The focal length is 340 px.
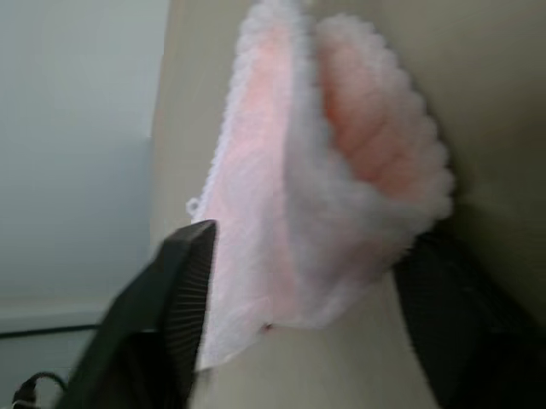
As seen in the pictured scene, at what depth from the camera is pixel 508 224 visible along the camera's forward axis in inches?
2.64

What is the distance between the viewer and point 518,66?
6.6 centimetres

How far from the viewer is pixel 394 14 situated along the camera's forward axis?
0.084 metres

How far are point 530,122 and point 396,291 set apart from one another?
0.147 ft

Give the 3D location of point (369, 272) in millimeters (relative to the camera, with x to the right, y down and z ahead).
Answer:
(24, 17, 83)

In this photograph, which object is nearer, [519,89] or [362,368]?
[519,89]

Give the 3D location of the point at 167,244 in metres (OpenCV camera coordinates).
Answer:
(-0.024, 0.010, 0.078)

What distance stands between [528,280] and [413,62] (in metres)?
0.054

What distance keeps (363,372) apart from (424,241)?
0.138 ft

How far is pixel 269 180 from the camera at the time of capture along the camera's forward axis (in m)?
0.143

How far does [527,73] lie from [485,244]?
0.113ft

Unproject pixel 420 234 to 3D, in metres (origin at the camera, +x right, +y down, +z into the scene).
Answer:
(0.033, 0.007, 0.074)

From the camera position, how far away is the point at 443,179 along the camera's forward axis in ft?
0.245

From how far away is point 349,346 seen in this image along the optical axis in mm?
92

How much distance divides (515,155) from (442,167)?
14 millimetres

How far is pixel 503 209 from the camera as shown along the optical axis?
0.068 m

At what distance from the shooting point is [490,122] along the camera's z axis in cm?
7.0

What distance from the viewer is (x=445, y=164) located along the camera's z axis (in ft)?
0.249
